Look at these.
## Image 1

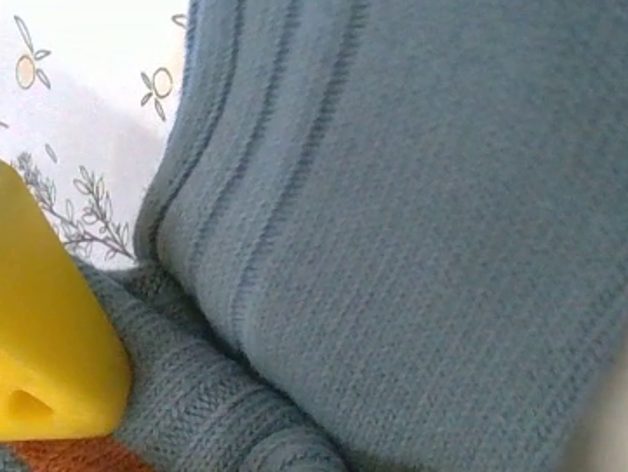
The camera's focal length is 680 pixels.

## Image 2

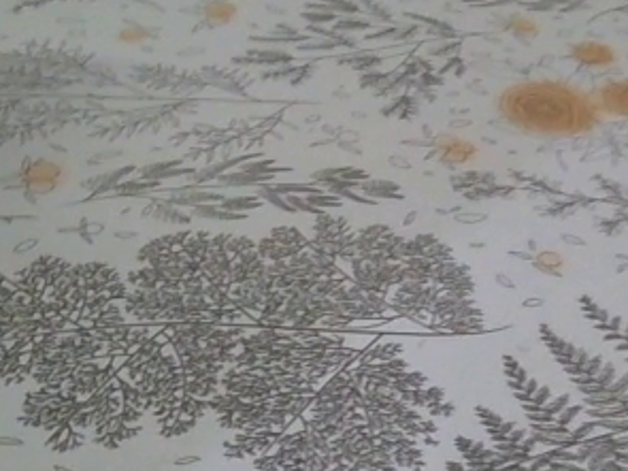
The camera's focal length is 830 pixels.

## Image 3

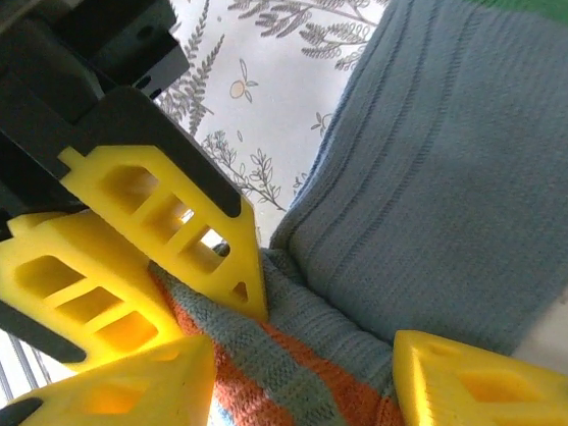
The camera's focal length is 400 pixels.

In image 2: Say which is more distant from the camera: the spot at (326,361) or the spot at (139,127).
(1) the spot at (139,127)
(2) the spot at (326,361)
1

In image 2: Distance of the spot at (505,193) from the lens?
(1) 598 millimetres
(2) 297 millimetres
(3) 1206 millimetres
2

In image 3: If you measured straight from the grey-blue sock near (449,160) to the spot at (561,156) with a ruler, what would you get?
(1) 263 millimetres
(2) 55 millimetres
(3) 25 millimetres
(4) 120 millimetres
3

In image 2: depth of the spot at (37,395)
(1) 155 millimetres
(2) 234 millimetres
2

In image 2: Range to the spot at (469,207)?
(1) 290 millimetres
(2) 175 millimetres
1

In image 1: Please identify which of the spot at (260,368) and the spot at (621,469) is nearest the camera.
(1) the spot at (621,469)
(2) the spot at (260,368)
1

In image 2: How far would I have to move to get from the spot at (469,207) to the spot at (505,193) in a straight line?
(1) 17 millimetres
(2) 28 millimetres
1

